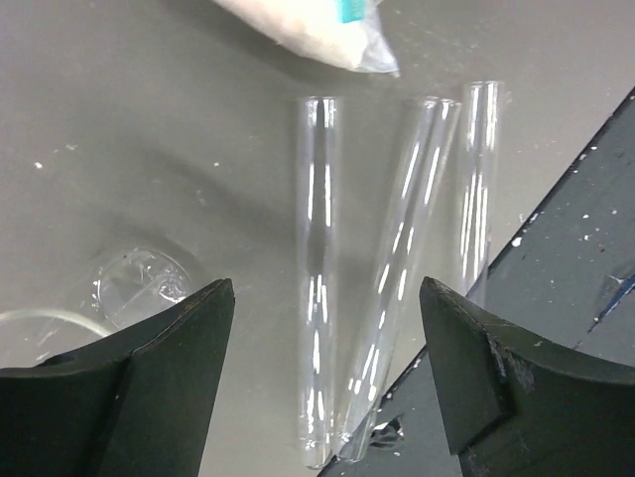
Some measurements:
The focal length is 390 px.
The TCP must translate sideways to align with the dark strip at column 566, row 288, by 4.6 in right.
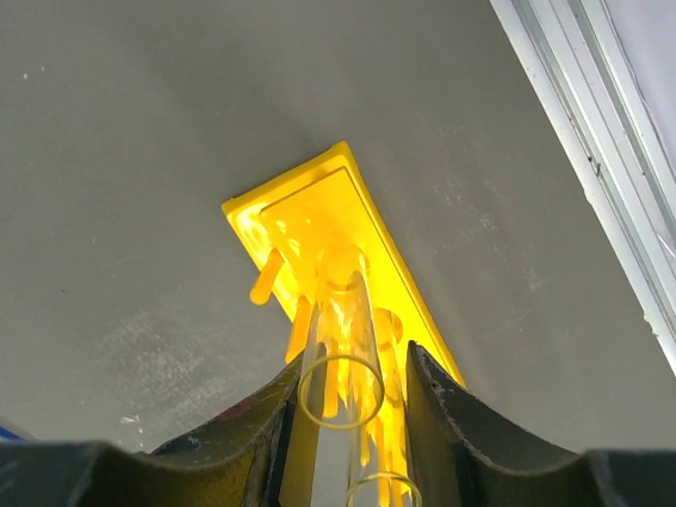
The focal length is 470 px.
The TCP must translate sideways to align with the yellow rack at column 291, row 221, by 1.6 in left.
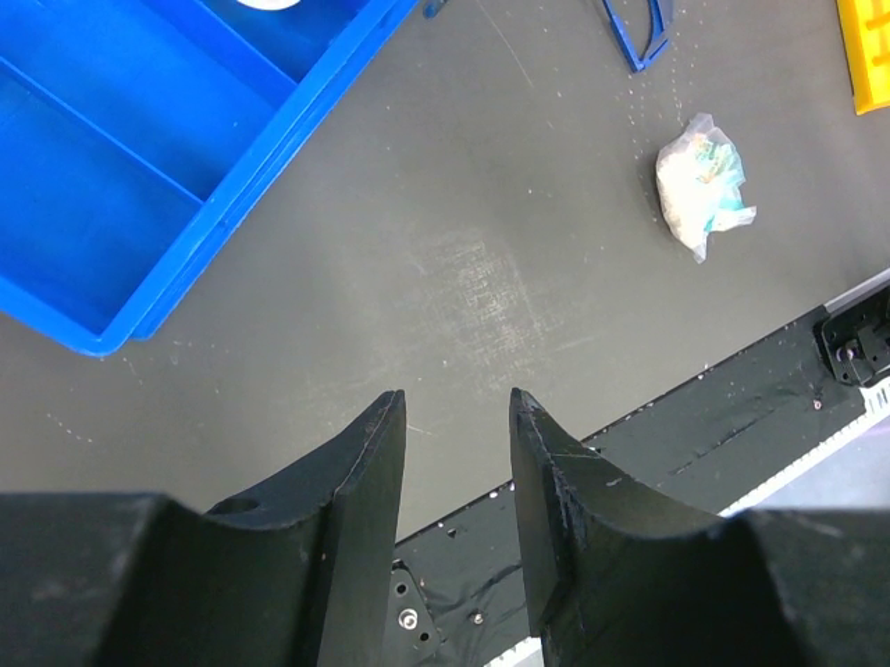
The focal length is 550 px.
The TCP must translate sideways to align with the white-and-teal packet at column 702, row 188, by 7.3 in right.
